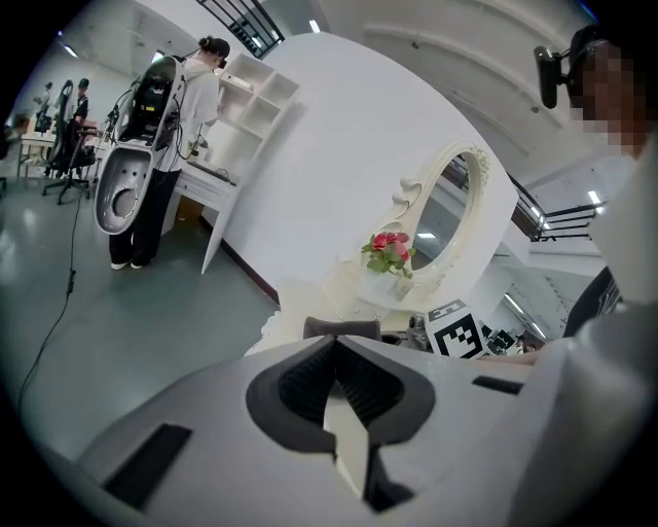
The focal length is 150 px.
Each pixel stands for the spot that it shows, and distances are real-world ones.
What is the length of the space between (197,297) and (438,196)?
13.555 feet

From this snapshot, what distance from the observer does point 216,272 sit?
1.288 m

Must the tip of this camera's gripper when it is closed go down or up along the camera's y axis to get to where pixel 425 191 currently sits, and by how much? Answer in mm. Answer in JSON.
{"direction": "up", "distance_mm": 259}

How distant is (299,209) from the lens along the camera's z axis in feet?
4.441

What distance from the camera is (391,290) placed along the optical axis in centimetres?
44.6

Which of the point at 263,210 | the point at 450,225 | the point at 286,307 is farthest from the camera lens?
the point at 450,225

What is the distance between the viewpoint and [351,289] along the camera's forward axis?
36.3 cm

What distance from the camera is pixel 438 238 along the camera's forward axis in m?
3.122

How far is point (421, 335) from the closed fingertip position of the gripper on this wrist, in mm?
143

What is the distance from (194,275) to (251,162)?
1.150 metres

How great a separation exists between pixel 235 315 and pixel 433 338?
4.354ft

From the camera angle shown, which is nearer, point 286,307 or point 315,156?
point 286,307

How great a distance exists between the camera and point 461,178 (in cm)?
253.6

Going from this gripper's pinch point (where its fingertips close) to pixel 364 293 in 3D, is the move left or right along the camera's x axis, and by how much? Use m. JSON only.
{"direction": "right", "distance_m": 0.069}

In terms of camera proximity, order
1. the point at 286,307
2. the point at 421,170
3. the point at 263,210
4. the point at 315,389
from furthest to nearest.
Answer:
the point at 263,210 > the point at 421,170 > the point at 286,307 > the point at 315,389

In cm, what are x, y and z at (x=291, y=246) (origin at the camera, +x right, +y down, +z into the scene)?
(-36.5, -13.1, 140.4)

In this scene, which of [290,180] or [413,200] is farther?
[290,180]

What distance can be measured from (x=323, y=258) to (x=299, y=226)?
0.362 m

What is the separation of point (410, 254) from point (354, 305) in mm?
178

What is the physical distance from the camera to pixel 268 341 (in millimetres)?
354

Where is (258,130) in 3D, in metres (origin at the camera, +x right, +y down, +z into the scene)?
(-0.672, -1.214, 1.111)

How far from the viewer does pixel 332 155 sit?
48.70 inches

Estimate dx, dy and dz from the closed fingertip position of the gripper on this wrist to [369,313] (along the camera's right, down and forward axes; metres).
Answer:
(0.089, 0.079, 0.262)

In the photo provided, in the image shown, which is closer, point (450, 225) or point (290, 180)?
point (290, 180)

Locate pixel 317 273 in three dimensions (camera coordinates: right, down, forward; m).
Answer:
(-0.123, 0.112, 1.371)

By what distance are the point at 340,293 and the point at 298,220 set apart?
1.124 meters

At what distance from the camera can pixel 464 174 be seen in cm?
249.7
